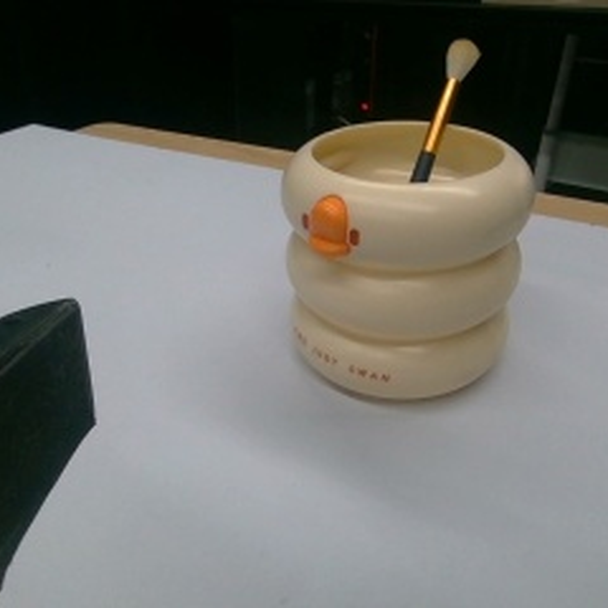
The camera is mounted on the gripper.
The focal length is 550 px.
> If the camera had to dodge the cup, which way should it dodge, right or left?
left
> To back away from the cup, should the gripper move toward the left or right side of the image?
left
